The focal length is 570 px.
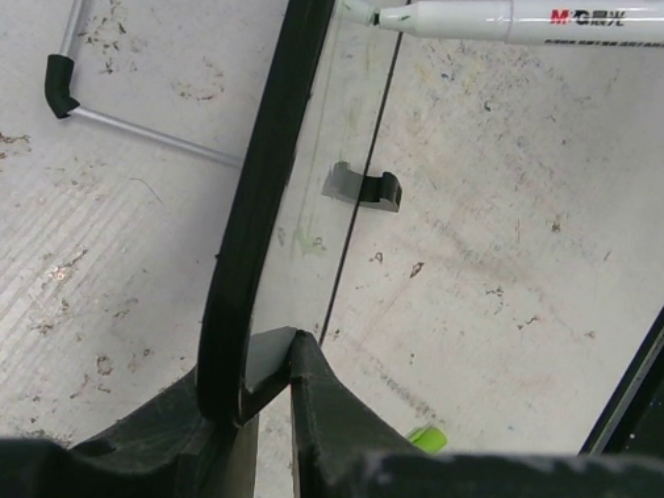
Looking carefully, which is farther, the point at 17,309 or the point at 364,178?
the point at 364,178

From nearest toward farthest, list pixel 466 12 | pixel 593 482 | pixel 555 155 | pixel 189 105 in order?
pixel 593 482, pixel 466 12, pixel 189 105, pixel 555 155

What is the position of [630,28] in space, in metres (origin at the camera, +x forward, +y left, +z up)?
(0.133, -0.066, 0.049)

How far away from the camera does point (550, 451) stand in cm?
34.1

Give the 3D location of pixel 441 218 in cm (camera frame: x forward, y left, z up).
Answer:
(31.8, -5.9, 1.6)

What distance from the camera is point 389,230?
307 millimetres

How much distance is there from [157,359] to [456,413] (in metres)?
0.17

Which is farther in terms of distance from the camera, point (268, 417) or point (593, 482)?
point (268, 417)

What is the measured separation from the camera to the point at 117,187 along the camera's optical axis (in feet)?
0.84

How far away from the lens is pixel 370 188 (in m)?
0.30

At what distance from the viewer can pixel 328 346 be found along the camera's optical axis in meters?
0.29

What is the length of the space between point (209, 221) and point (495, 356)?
0.585 ft

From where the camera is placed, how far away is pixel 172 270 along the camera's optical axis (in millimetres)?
264

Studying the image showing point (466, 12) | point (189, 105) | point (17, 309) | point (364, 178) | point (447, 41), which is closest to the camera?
point (466, 12)

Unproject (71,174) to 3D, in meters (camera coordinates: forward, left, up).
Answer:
(0.249, 0.117, 0.034)

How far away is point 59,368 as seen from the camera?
24.3 centimetres

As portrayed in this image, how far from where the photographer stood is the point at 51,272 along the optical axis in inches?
9.60

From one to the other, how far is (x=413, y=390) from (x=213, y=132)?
17.1 centimetres

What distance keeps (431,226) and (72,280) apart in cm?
18.6

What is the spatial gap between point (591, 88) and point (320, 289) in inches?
8.40

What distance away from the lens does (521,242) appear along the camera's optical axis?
1.107ft

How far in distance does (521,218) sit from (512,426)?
0.394 feet
